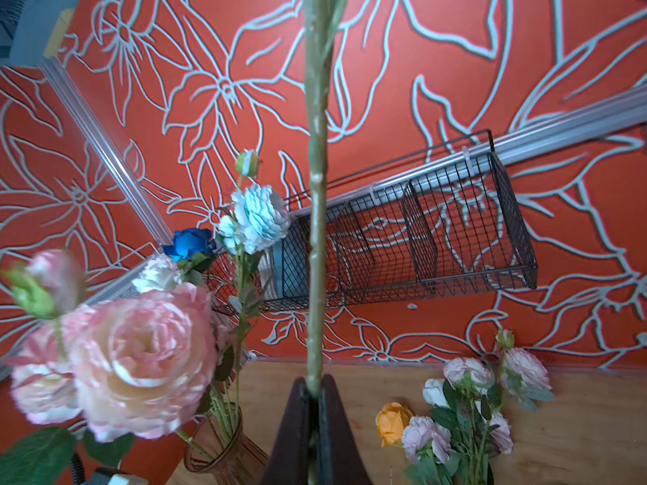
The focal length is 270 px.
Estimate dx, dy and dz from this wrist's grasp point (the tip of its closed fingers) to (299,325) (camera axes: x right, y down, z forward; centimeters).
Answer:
(-6.6, 17.1, 67.4)

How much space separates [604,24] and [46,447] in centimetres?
59.3

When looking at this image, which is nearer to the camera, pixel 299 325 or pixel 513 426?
pixel 513 426

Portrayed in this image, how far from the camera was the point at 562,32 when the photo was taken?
30.7cm

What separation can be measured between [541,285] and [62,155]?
1.044 m

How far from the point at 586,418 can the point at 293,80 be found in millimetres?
663

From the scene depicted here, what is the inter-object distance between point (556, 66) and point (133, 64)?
72.8 cm

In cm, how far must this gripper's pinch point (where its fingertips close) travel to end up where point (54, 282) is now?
13.4

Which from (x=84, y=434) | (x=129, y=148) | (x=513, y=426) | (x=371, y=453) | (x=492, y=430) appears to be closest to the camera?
(x=84, y=434)

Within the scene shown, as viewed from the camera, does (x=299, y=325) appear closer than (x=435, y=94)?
No

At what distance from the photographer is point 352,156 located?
0.467m

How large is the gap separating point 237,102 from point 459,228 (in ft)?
1.477

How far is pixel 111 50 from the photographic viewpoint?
55.1 cm

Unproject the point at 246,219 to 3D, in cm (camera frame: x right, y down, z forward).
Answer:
(-8.8, -2.6, 30.8)

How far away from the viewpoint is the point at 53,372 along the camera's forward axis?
0.157 meters

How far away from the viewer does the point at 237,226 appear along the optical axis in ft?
1.050

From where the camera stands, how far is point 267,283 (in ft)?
1.570

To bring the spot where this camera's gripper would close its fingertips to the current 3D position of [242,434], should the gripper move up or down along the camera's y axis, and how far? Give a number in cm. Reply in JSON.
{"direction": "down", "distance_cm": 22.7}

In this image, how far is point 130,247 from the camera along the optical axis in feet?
2.384

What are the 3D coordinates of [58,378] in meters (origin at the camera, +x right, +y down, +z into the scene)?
(-0.159, 0.076, 0.159)

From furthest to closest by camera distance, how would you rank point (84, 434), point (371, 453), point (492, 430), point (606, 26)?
point (371, 453) → point (492, 430) → point (606, 26) → point (84, 434)

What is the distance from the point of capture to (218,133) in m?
0.551

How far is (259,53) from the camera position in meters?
0.440

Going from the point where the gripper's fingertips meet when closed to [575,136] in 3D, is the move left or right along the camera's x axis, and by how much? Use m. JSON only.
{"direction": "right", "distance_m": 0.300}

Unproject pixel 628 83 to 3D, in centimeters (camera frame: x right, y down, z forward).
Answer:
(33.8, -16.6, 30.9)

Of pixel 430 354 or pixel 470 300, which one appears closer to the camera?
pixel 470 300

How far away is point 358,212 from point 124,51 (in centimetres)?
58.0
